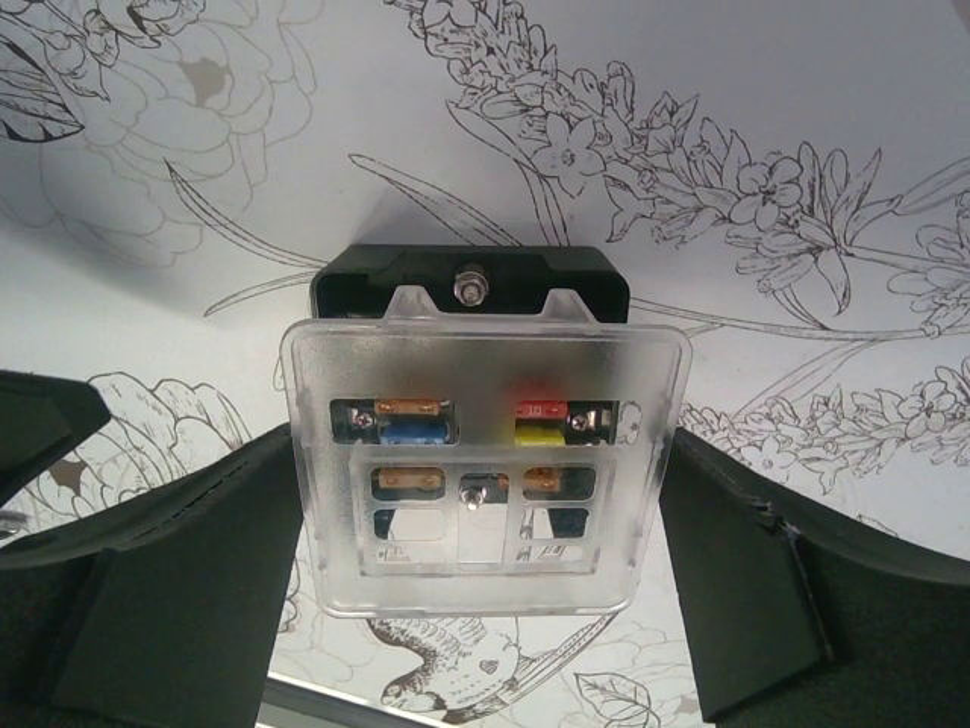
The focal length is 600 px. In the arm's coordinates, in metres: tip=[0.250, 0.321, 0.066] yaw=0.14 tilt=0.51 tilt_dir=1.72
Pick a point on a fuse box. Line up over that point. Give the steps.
Fuse box: at (482, 448)
Where the gripper would land: (467, 439)
Offset right in the image ≈ 0.004 m
Offset up in the image ≈ 0.008 m
Image right, in the arm's axes = (cos(yaw), sin(yaw)) = (cos(0.14), sin(0.14)) = (0.990, 0.140)
Image up, in the arm's axes = (-sin(yaw), cos(yaw)) = (-0.140, 0.990)
Move = offset right · image right + offset up · image up = 0.004 · (0.990, 0.140) + 0.008 · (-0.140, 0.990) = (0.003, 0.008) m
Goal = tip + move = (0.250, 0.321) + (0.003, 0.008) = (0.253, 0.329) m
Length of the move = √(0.003² + 0.008²) = 0.009 m
Lined up before moving (within 0.02 m)? 0.009 < 0.02, so yes
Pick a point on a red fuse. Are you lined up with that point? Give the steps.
Red fuse: at (531, 410)
Where the gripper would land: (467, 439)
Offset right in the image ≈ 0.015 m
Offset up in the image ≈ 0.017 m
Image right, in the arm's axes = (cos(yaw), sin(yaw)) = (cos(0.14), sin(0.14)) = (0.990, 0.140)
Image up, in the arm's axes = (-sin(yaw), cos(yaw)) = (-0.140, 0.990)
Move = offset right · image right + offset up · image up = 0.015 · (0.990, 0.140) + 0.017 · (-0.140, 0.990) = (0.012, 0.019) m
Goal = tip + move = (0.250, 0.321) + (0.012, 0.019) = (0.262, 0.340) m
Length of the move = √(0.012² + 0.019²) = 0.022 m
Lined up (within 0.02 m)? 0.022 ≥ 0.02, so no
